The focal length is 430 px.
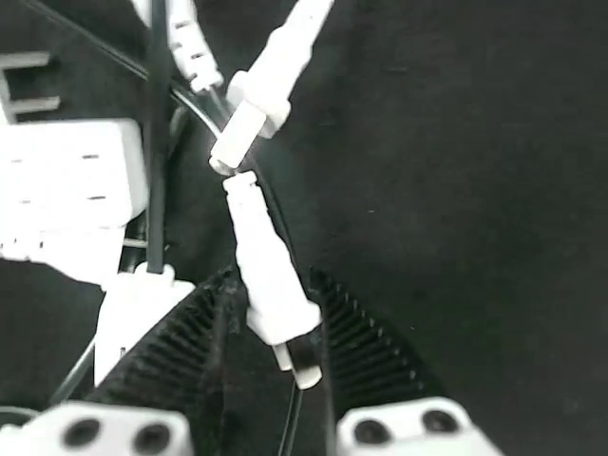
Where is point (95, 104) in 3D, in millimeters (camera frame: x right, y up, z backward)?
(-65, 37, -139)

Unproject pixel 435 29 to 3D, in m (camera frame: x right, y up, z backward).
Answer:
(0.046, 0.065, -0.146)

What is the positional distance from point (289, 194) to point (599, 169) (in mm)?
124

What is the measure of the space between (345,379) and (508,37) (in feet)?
0.428

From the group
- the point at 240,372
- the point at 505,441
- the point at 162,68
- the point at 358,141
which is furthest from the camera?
the point at 505,441

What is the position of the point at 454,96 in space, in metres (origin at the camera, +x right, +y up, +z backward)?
(0.055, 0.045, -0.154)

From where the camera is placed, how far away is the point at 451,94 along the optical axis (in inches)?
6.04

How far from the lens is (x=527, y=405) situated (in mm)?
203

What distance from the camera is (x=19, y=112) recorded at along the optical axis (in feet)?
0.450

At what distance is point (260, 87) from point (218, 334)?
0.211ft

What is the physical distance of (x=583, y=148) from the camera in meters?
0.167

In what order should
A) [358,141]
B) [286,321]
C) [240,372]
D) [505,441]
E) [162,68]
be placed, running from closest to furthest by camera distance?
1. [286,321]
2. [162,68]
3. [358,141]
4. [240,372]
5. [505,441]

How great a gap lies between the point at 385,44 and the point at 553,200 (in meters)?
0.092

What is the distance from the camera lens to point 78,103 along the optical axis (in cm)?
13.8

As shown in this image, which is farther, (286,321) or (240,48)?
(240,48)

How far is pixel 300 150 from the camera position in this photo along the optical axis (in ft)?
0.499

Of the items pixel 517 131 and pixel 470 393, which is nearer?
pixel 517 131

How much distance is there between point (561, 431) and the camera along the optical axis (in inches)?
8.33

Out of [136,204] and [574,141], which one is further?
[574,141]

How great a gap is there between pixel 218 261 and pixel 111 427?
0.296ft

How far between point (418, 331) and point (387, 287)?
26 mm

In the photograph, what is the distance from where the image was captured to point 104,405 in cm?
8.0

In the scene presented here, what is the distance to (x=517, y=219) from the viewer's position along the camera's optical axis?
0.172 meters
